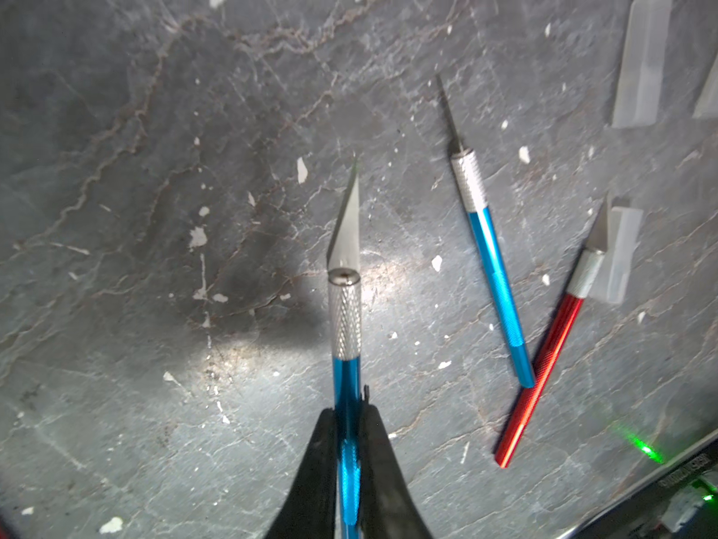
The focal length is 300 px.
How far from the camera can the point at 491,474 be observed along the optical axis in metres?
0.177

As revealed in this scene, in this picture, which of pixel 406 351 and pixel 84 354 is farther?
pixel 406 351

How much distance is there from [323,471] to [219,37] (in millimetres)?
104

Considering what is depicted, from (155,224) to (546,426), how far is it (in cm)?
21.1

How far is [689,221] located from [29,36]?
260 millimetres

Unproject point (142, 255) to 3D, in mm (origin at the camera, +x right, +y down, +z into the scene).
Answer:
(-64, -4, 87)

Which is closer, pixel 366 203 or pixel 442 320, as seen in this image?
pixel 366 203

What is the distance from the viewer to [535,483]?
194mm

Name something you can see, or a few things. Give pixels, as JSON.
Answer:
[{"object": "bare blue knife", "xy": [345, 321]}]

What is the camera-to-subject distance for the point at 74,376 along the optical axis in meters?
0.092

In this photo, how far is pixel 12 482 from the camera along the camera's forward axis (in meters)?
0.097

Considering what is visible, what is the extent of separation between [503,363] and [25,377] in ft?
0.592

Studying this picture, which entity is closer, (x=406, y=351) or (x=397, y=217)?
(x=397, y=217)

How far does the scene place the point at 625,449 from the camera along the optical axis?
214 millimetres

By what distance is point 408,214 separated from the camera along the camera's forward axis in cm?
10.8

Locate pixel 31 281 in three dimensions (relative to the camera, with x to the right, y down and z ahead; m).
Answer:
(-0.091, 0.003, 0.081)

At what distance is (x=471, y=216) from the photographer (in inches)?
4.36

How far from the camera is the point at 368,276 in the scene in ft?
0.365
